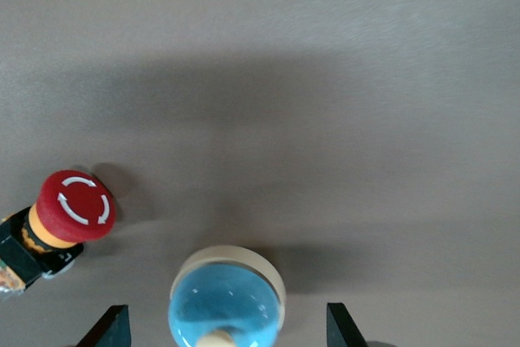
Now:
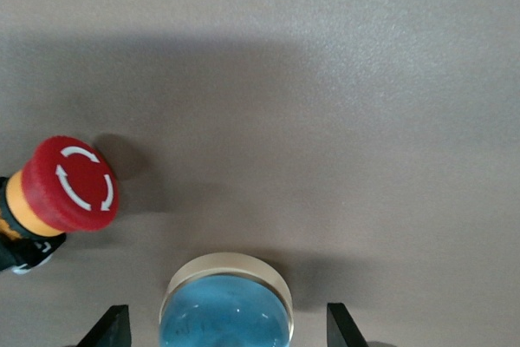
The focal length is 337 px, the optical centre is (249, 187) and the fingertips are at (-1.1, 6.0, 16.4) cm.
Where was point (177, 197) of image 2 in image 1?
[169, 205]
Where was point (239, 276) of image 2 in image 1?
[230, 264]
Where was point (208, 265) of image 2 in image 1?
[203, 256]
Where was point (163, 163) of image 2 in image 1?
[153, 180]
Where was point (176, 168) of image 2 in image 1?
[165, 182]
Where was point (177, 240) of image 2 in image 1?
[176, 241]
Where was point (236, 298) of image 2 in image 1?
[228, 282]
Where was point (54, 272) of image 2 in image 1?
[80, 277]
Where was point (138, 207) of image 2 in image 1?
[135, 218]
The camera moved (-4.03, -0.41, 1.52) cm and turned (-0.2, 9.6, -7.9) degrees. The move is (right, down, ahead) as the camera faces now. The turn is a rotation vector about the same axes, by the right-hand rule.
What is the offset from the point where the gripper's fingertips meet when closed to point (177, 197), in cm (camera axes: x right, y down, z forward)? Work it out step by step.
Match in image 1: (169, 205)
Lens distortion: small
With the camera's turn undone = (169, 205) rotated by (0.2, -9.6, 7.9) degrees = (105, 189)
Shift in x = 105 - 177 = -72 px
Pixels from centre = 105 - 249 = -144 px
Depth = (focal length · move right - pixels from centre · move ahead) / shift = (337 · (-4.03) - (-144) · 1.52) / (-72) = (-1358.11 - (-218.88)) / (-72) = -1139.23 / (-72) = 15.8 cm
Right of the camera = (x - centre x) · depth / focal length = (177 - 249) · 15.8 / 337 = -3.4 cm
Down from the camera = (y - centre y) · depth / focal length = (197 - 187) · 15.8 / 337 = 0.5 cm
Offset = (right, down, depth) - fingertips = (-3.4, 0.5, 15.8) - (-1.1, 6.0, 16.4) = (-2.3, -5.5, -0.6) cm
Between the fingers? no
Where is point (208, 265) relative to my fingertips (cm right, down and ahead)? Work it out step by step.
Match in image 1: (203, 256)
Lens distortion: small
With the camera's turn undone = (203, 256) rotated by (0.2, -9.6, 7.9) degrees = (134, 246)
Shift in x = 134 - 208 = -74 px
Pixels from centre = 134 - 249 = -115 px
Depth = (focal length · move right - pixels from centre · move ahead) / shift = (337 · (-4.03) - (-115) · 1.52) / (-74) = (-1358.11 - (-174.8)) / (-74) = -1183.31 / (-74) = 16.0 cm
Right of the camera = (x - centre x) · depth / focal length = (208 - 249) · 16.0 / 337 = -1.9 cm
Down from the camera = (y - centre y) · depth / focal length = (265 - 187) · 16.0 / 337 = 3.7 cm
Offset = (right, down, depth) - fingertips = (-1.9, 3.7, 16.0) - (-1.1, 6.0, 16.4) = (-0.8, -2.3, -0.4) cm
Between the fingers? no
